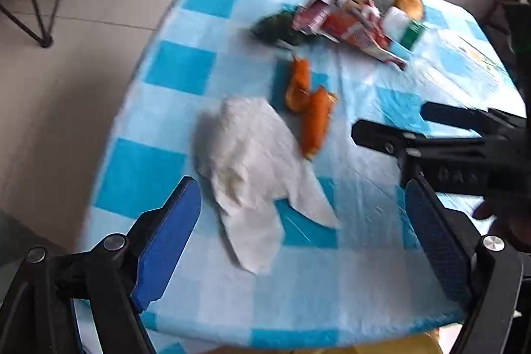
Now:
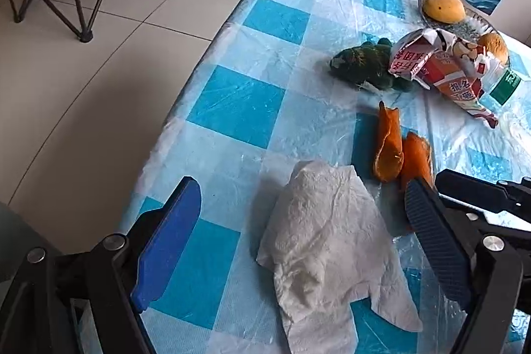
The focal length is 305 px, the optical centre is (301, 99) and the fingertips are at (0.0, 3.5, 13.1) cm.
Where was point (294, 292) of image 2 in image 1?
[227, 193]
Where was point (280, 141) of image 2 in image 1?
[213, 89]
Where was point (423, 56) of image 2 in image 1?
[320, 13]
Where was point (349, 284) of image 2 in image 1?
[270, 185]
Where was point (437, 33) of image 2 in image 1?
out of view
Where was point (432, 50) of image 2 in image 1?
[328, 8]
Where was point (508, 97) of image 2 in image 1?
[414, 43]
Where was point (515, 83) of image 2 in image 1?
[420, 30]
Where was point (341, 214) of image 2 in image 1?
[257, 131]
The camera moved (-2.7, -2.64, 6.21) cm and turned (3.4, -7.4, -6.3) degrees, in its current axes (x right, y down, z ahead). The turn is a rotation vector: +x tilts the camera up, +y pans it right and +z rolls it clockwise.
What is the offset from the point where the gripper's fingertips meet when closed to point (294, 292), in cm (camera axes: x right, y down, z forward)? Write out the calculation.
In image 1: (227, 193)
Lens distortion: too large to triangulate
Depth ≈ 12.3 cm
Right of the camera ≈ -0.3 cm
Down from the camera ≈ 9.1 cm
Offset = (right, down, depth) - fingertips = (-0.3, 9.1, 12.3) - (0.0, 3.5, 13.1) = (-0.3, 5.6, -0.8) cm
Between the fingers? no
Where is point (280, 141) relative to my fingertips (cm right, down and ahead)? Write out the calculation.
In image 1: (213, 89)
Lens distortion: small
Without the rotation = (213, 89) rotated by (-3.4, 7.4, 6.3) degrees = (255, 100)
Parallax in y = 100 - 141 = -41 px
Pixels from centre = 100 - 99 = 1 px
Depth = (focal length · move down - pixels from centre · move ahead) / parallax = (305 · (-2.64) - 1 · 6.21) / (-41) = (-805.2 - 6.21) / (-41) = -811.41 / (-41) = 19.8 cm
Right of the camera = (x - centre x) · depth / focal length = (280 - 301) · 19.8 / 305 = -1.4 cm
Down from the camera = (y - centre y) · depth / focal length = (141 - 99) · 19.8 / 305 = 2.7 cm
Offset = (right, down, depth) - fingertips = (-1.4, 2.7, 19.8) - (0.0, 3.5, 13.1) = (-1.4, -0.8, 6.7) cm
Between the fingers? no
